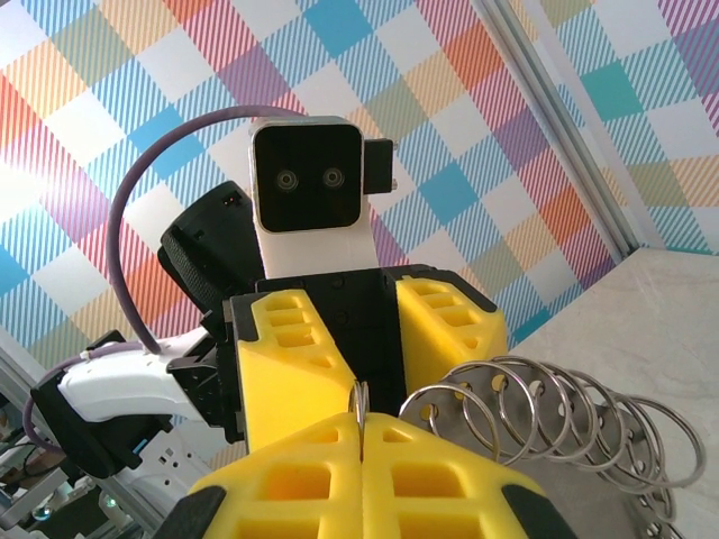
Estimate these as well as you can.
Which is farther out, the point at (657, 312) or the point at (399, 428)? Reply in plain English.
The point at (657, 312), by depth.
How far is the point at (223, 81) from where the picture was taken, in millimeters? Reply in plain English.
Its depth is about 720 mm.
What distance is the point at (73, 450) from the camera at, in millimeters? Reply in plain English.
427 mm.
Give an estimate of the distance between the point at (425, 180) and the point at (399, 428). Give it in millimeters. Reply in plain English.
756 mm
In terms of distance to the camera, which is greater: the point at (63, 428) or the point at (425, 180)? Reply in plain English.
My answer is the point at (425, 180).
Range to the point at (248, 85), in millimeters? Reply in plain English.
I'd say 728 mm.
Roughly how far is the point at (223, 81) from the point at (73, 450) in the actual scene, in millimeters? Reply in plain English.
Approximately 572 mm.
